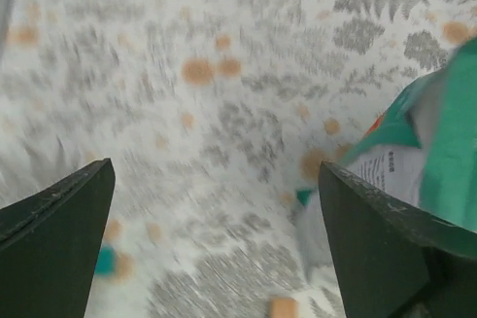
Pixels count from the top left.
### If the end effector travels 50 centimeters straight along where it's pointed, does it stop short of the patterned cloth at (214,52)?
Nope

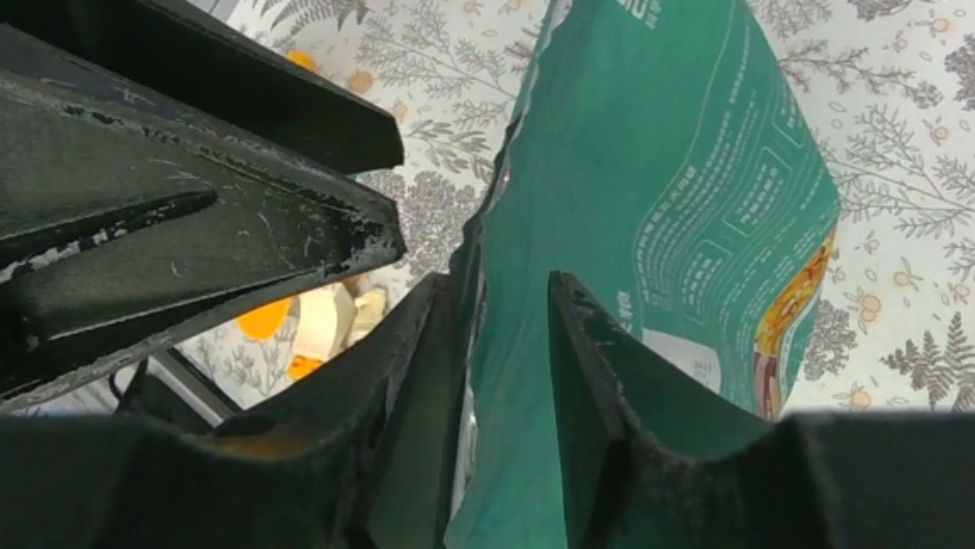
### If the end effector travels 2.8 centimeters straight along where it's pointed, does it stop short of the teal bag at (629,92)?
Yep

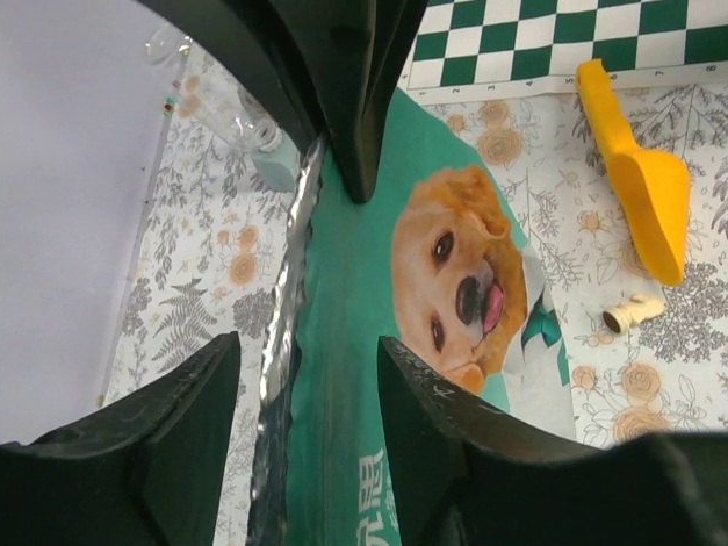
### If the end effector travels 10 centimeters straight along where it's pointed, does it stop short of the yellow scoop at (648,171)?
Yep

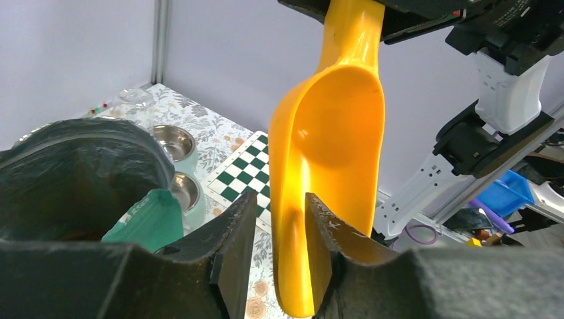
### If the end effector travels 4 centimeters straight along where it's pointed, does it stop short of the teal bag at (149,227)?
Nope

